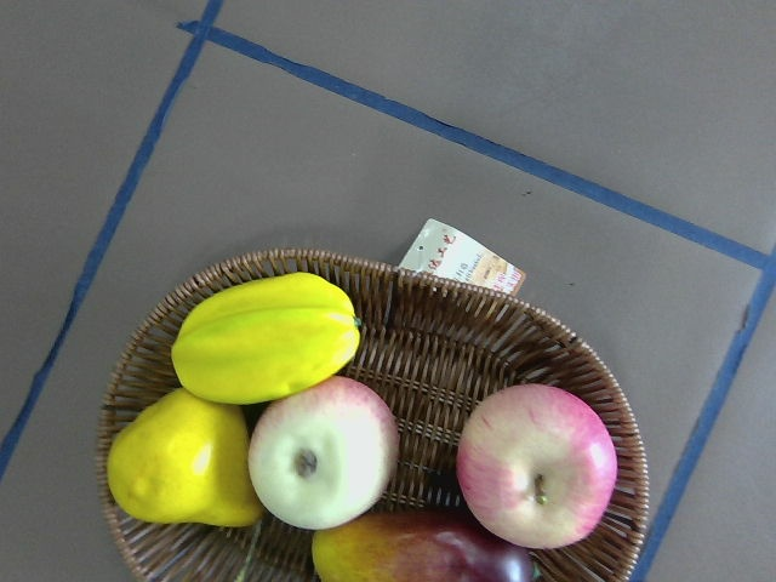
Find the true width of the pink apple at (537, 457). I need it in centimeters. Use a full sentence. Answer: Width-wise, the pink apple at (537, 457) comes in at 7.8 centimeters.
